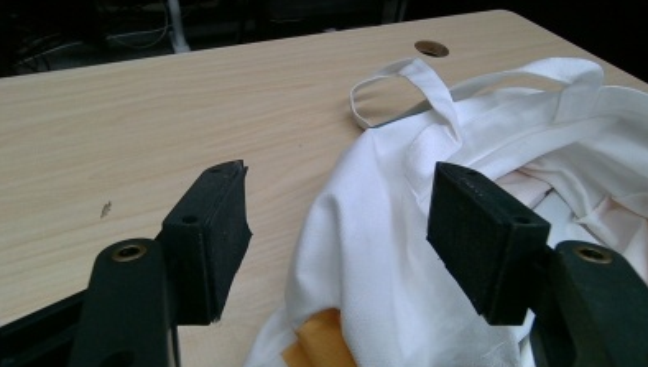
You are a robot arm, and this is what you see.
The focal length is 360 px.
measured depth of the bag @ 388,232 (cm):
18
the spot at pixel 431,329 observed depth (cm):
15
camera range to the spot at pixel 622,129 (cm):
28
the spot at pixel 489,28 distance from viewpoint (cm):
59
